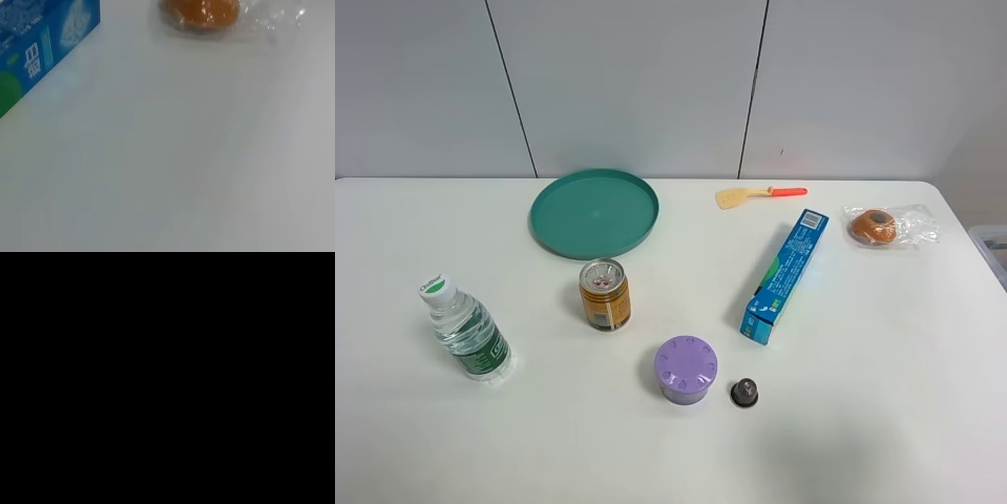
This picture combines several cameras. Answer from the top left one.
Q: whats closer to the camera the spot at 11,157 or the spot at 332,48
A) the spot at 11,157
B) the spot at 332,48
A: A
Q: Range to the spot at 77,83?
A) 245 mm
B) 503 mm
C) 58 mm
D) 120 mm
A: B
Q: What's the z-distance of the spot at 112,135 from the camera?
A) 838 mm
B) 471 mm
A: B
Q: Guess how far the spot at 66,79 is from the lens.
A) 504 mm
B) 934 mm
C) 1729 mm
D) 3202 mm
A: A
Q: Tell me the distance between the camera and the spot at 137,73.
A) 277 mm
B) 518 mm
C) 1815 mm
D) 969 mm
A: B
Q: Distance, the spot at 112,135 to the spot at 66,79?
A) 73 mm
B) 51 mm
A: A
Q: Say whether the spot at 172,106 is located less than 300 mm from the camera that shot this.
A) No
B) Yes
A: A
